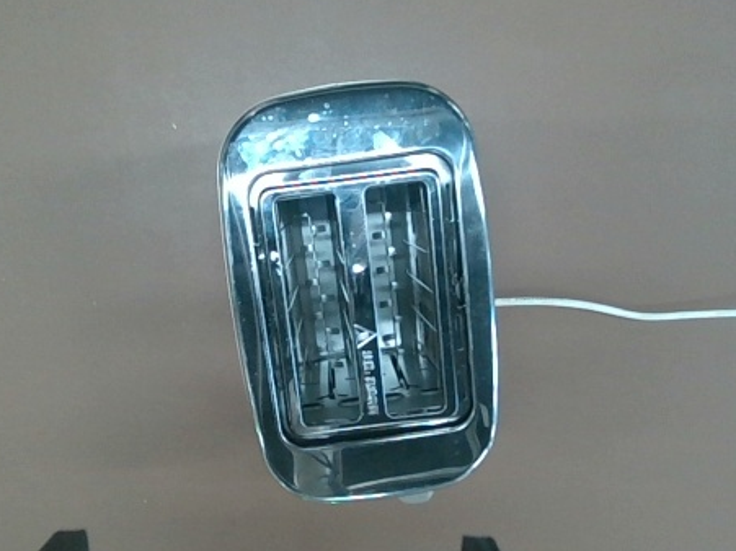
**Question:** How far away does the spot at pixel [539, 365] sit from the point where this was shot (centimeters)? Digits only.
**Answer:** 57.5

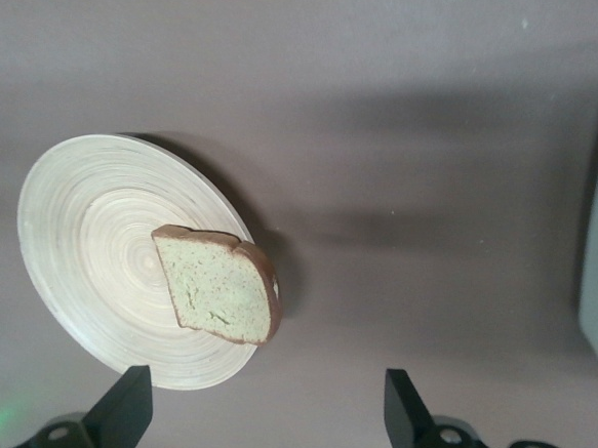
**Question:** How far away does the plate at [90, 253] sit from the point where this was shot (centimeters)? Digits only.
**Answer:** 46.6

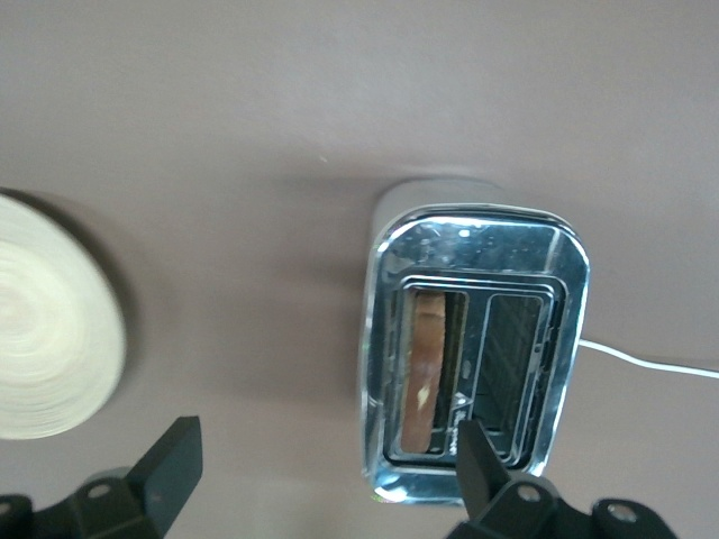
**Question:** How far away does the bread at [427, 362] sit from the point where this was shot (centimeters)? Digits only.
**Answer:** 29.9

